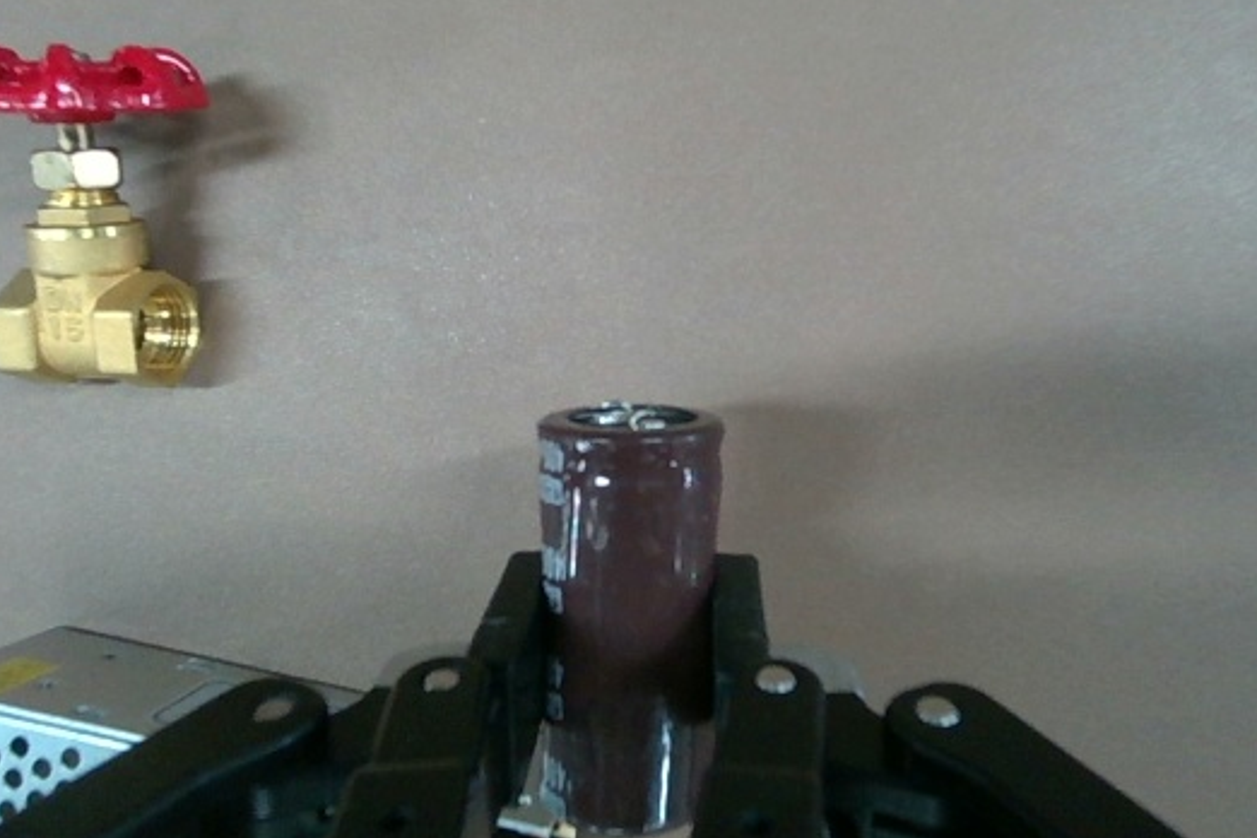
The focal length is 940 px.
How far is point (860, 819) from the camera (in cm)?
10.7
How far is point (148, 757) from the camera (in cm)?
10.1
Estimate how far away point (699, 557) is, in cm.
14.2
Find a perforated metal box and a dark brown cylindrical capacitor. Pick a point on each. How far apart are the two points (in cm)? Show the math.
Perforated metal box: pixel (20, 728), depth ≈ 17.8 cm
Dark brown cylindrical capacitor: pixel (629, 547), depth ≈ 13.6 cm
Gap across the image ≈ 12.9 cm
Depth gap = 17.8 - 13.6 = 4.2 cm
Total distance = √(gap across the image² + depth gap²) = √(12.9² + 4.2²) = 13.6 cm
